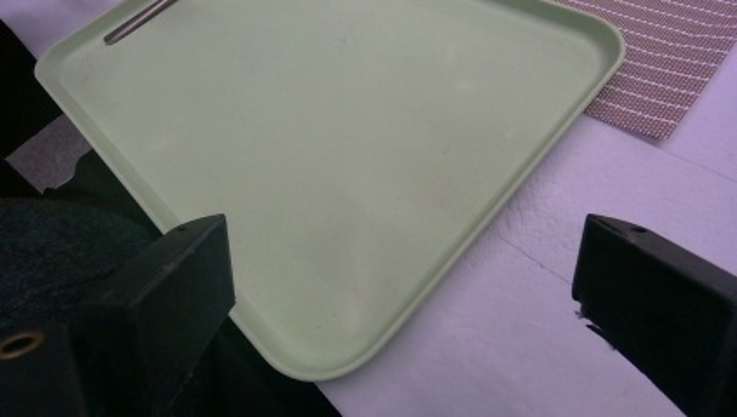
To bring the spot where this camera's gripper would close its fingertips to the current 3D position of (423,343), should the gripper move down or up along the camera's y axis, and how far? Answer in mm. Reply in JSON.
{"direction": "down", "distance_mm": 54}

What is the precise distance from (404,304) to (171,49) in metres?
0.286

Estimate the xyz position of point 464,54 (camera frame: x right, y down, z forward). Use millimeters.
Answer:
(64, -101, 248)

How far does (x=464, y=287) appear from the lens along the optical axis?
0.176m

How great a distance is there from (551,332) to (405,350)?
2.48 inches

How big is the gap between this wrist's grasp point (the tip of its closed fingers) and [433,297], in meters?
0.077

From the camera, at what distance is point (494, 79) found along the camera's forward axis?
0.233 m

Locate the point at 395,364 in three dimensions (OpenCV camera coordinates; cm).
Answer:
(1.2, 6.8, 16.5)

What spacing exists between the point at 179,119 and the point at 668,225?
29.7 centimetres

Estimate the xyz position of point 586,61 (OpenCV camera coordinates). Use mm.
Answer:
(132, -89, 227)

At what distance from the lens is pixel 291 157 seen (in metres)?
0.231

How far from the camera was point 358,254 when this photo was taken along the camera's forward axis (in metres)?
0.191

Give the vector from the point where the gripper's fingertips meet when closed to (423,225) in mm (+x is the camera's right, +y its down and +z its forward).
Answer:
(19, 2, 81)

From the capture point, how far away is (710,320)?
6.3cm

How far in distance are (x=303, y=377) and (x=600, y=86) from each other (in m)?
0.214

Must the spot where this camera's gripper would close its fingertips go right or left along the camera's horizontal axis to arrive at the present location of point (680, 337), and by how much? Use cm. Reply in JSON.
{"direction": "right", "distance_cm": 4.8}

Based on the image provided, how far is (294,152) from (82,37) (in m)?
0.257

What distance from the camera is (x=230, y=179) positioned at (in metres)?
0.231

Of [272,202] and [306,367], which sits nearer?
[306,367]

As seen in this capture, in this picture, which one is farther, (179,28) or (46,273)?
(179,28)

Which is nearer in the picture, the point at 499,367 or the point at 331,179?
the point at 499,367

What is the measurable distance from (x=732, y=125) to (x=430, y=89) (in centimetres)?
15.9

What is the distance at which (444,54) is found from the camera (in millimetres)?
252

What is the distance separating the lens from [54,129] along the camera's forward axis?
1194mm

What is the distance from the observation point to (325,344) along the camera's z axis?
172 millimetres

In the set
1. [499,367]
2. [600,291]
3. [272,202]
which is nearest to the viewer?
[600,291]

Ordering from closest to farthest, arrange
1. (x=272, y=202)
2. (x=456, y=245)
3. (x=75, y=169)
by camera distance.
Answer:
(x=456, y=245), (x=272, y=202), (x=75, y=169)
